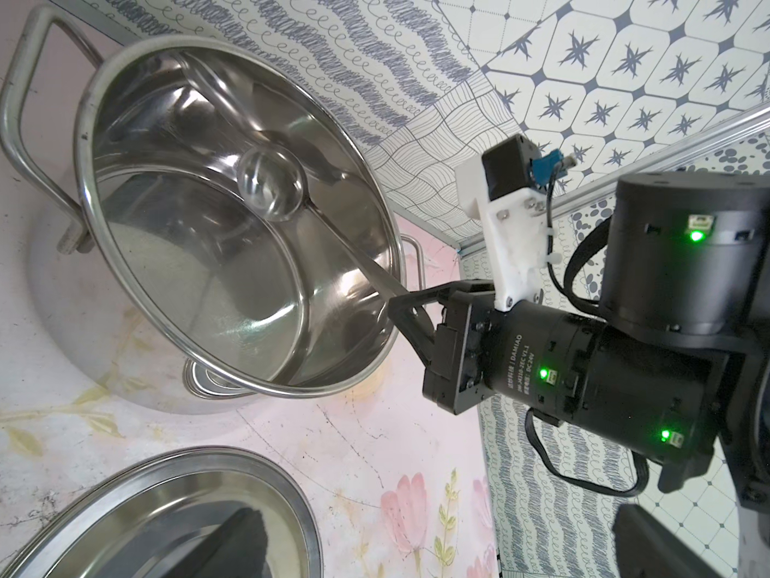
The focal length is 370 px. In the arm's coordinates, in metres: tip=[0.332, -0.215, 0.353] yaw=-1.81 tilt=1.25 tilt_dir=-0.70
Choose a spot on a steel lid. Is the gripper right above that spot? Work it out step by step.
Steel lid: pixel (127, 530)
Spot straight below the gripper: (78, 548)
Offset right in the image ≈ 0.025 m
Offset up in the image ≈ 0.011 m
Image right, in the arm's axes = (cos(yaw), sin(yaw)) = (cos(-1.81), sin(-1.81)) = (-0.237, -0.972)
Image up, in the arm's axes = (-sin(yaw), cos(yaw)) = (0.972, -0.237)
Move = offset right × image right + offset up × image up = 0.025 × (-0.237, -0.972) + 0.011 × (0.972, -0.237) = (0.005, -0.027) m
Target = tip + move = (0.332, -0.215) + (0.005, -0.027) = (0.337, -0.242) m
Length of the move = √(0.005² + (-0.027)²) = 0.027 m
Lined up (within 0.02 m)? 0.027 ≥ 0.02, so no
